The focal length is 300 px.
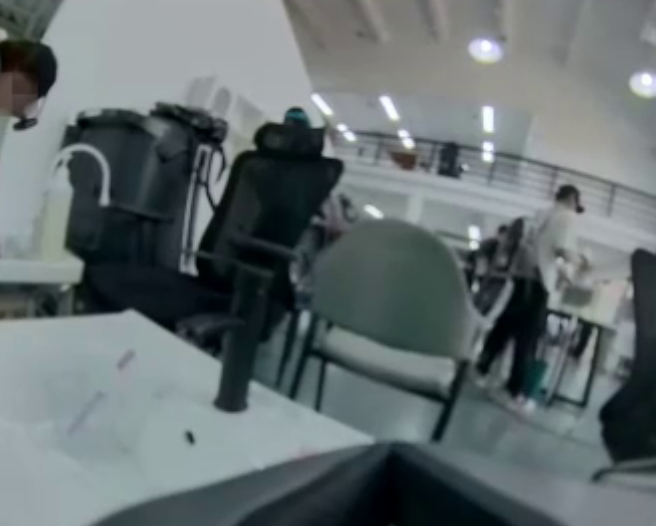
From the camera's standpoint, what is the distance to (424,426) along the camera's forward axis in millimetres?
1223

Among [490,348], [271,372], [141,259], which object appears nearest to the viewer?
[141,259]

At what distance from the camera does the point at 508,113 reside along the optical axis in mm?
4986

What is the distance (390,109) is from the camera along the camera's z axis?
19.655 ft

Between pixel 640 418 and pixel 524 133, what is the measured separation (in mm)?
6064

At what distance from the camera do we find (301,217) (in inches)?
41.89

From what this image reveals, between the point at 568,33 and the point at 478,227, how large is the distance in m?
4.176

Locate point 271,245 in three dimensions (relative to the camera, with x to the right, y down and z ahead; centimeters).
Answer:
(-13.4, -4.1, 73.3)

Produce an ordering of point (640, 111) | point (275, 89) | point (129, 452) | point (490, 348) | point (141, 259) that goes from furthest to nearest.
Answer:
point (640, 111), point (275, 89), point (490, 348), point (141, 259), point (129, 452)

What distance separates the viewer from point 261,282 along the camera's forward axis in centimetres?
35.0

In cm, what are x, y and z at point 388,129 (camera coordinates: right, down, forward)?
(120.6, -287.3, 615.7)

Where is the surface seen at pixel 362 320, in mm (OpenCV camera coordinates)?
(75, 128, 666)

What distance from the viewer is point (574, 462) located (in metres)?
1.034

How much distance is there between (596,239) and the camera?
13.537ft

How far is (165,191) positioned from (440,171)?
215.94 inches

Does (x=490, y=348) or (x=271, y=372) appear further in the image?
(x=490, y=348)

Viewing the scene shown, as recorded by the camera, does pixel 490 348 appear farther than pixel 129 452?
Yes

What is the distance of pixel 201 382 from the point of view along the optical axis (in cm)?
39.3

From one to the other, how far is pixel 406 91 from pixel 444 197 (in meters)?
2.477

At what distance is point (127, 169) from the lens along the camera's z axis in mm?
1104

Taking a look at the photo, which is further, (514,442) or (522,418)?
(522,418)

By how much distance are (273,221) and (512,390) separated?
1.839 m

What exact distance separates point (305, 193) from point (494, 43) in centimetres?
548.8
